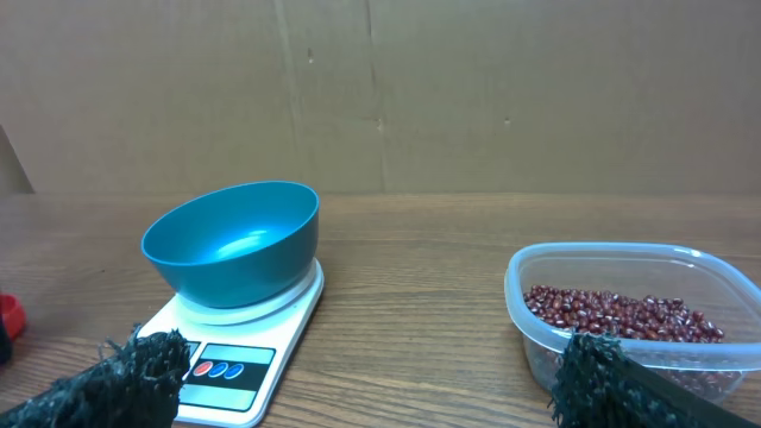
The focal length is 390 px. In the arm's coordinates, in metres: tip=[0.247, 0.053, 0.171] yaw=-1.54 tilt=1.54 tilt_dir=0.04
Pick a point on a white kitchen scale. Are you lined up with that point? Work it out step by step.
White kitchen scale: pixel (241, 338)
Spot straight below the gripper: below the image
Gap right in the image ≈ -0.138 m
Gap up in the image ≈ 0.181 m
Image right, in the arm's axes = (cos(yaw), sin(yaw)) = (cos(-1.54), sin(-1.54)) = (0.031, -1.000)
Image up, in the arm's axes = (-sin(yaw), cos(yaw)) = (1.000, 0.031)
Move = gap right × image right + gap up × image up = -0.138 × (0.031, -1.000) + 0.181 × (1.000, 0.031) = (0.177, 0.144) m
Goal = tip + move = (0.247, 0.053) + (0.177, 0.144) = (0.424, 0.197) m
Distance to move = √(0.177² + 0.144²) = 0.228 m
Lined up (within 0.02 m)? 0.228 ≥ 0.02, so no
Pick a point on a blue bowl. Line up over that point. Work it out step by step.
Blue bowl: pixel (231, 245)
Spot straight below the gripper: below the image
Gap right in the image ≈ -0.186 m
Gap up in the image ≈ 0.305 m
Image right, in the arm's axes = (cos(yaw), sin(yaw)) = (cos(-1.54), sin(-1.54)) = (0.031, -1.000)
Image up, in the arm's axes = (-sin(yaw), cos(yaw)) = (1.000, 0.031)
Move = gap right × image right + gap up × image up = -0.186 × (0.031, -1.000) + 0.305 × (1.000, 0.031) = (0.299, 0.195) m
Goal = tip + move = (0.247, 0.053) + (0.299, 0.195) = (0.546, 0.248) m
Distance to move = √(0.299² + 0.195²) = 0.357 m
Lined up before moving (within 0.02 m)? 0.357 ≥ 0.02, so no
